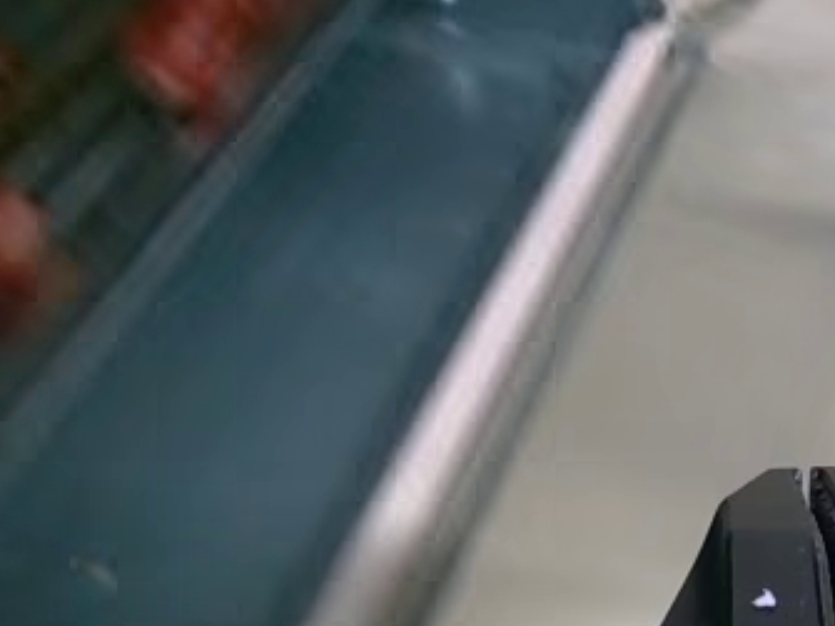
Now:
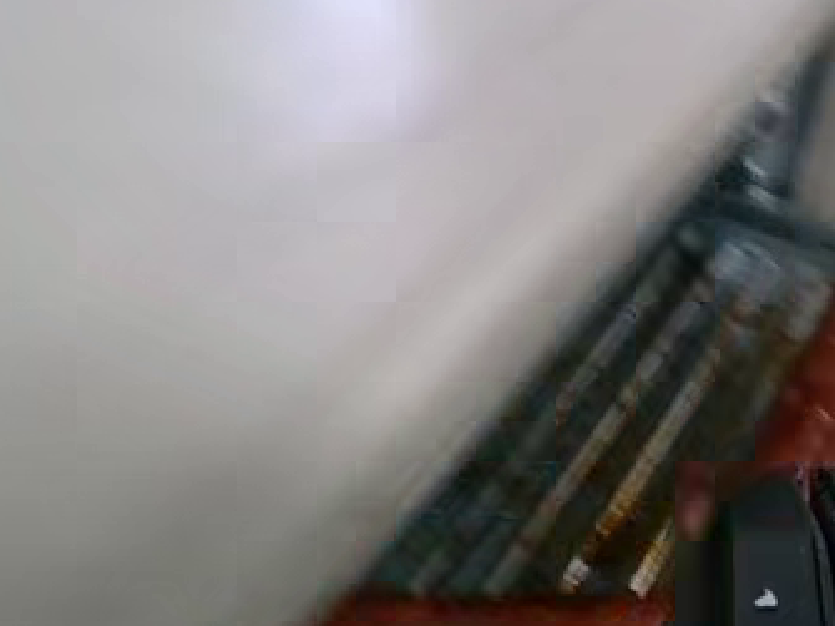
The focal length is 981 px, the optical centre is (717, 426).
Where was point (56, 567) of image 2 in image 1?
out of view
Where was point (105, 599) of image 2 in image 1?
out of view
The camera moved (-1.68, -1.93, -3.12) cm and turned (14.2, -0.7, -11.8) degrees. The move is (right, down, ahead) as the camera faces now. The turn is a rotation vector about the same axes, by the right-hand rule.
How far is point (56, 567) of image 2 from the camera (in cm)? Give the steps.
In image 1: out of view, so can't triangulate
Depth ≈ 8.0 cm
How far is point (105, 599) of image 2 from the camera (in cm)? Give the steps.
In image 1: out of view, so can't triangulate
Depth ≈ 8.0 cm
